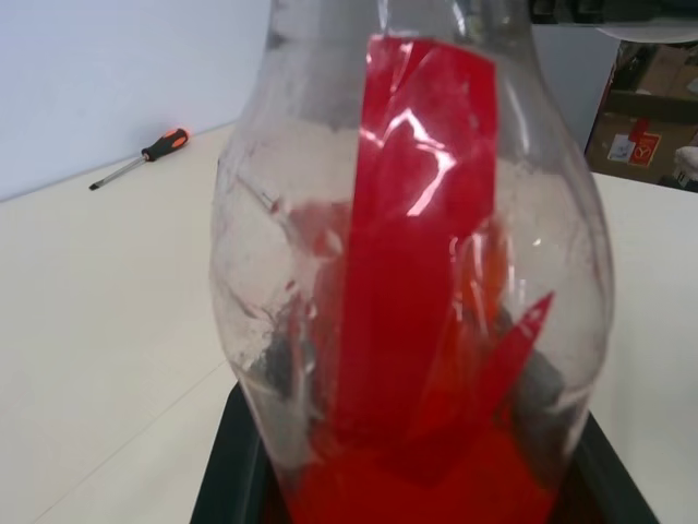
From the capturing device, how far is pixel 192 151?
64.8 cm

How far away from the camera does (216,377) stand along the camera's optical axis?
11.61 inches

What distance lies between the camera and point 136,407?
276 millimetres

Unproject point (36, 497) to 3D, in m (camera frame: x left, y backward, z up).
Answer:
(0.170, -0.231, -0.128)

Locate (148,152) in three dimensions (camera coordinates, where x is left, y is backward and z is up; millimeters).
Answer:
(288, -617, 162)

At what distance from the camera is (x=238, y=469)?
0.06 metres

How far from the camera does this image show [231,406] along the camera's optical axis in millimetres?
69

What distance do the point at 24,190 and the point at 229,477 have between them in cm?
62.0

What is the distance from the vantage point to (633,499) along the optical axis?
7.2 centimetres

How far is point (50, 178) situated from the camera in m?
0.55

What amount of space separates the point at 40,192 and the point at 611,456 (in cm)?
65.7

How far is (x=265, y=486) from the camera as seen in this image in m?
0.06

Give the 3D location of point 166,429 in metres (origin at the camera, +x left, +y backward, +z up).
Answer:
(0.112, -0.263, -0.103)

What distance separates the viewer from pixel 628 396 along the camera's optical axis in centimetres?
26.8

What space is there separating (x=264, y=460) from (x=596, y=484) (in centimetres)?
4.7
